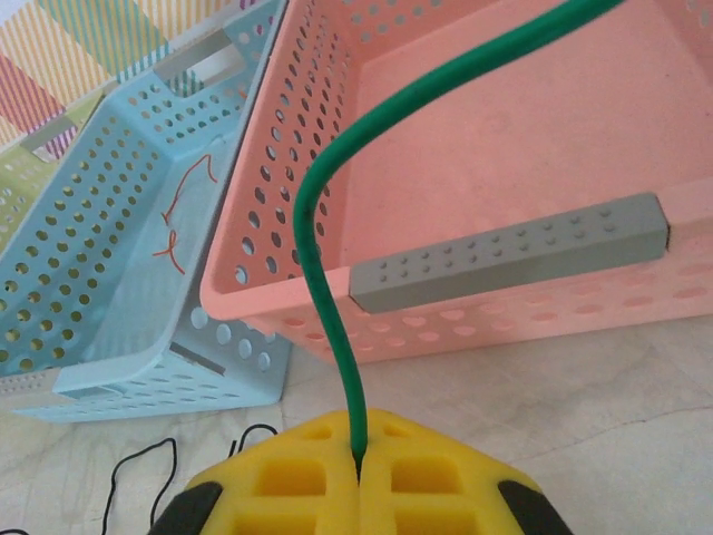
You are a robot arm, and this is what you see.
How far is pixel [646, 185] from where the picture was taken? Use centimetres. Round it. 19
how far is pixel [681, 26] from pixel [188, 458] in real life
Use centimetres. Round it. 33
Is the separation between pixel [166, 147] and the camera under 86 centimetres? yes
